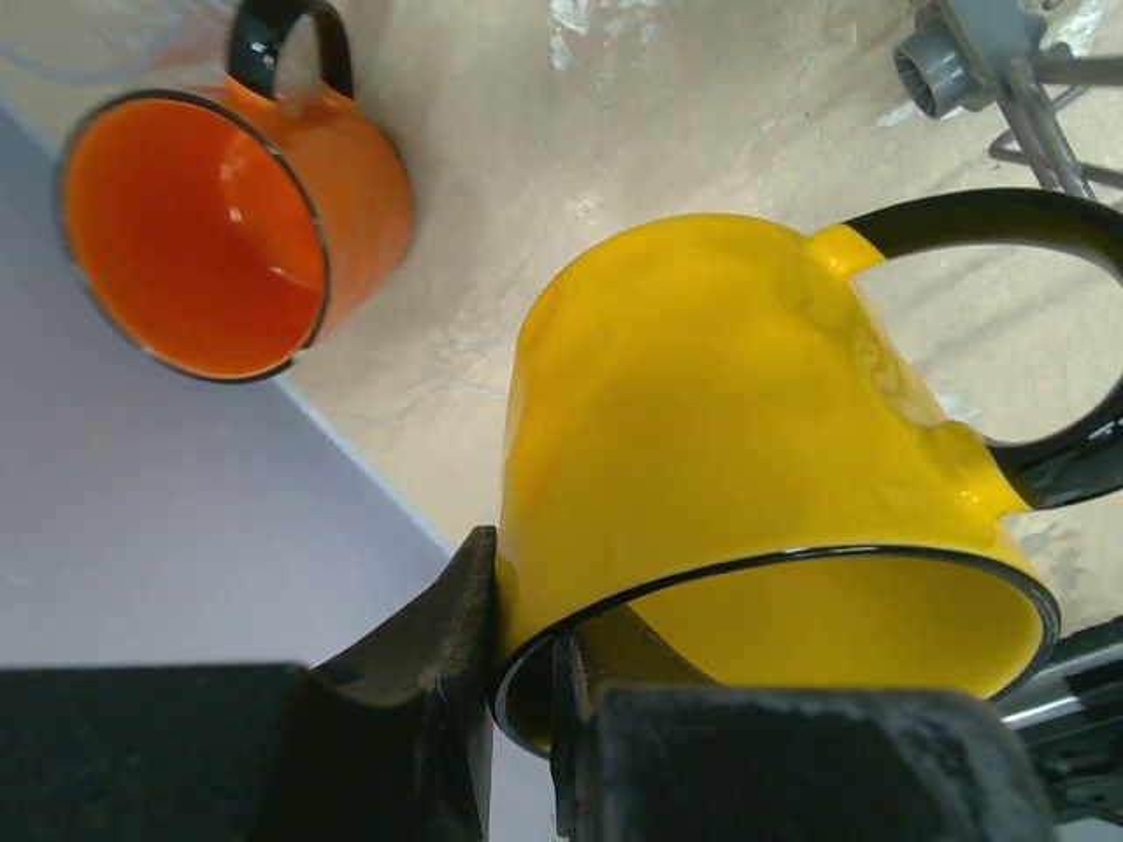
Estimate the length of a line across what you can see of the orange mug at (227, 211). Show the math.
Physical size ≈ 11.0 cm
Opposite edges: (98, 304), (362, 115)
Size in pixels = √((362 − 98)² + (304 − 115)²) = 325 px
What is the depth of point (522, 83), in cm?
25.0
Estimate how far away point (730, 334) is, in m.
0.11
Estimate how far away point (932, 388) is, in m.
0.28
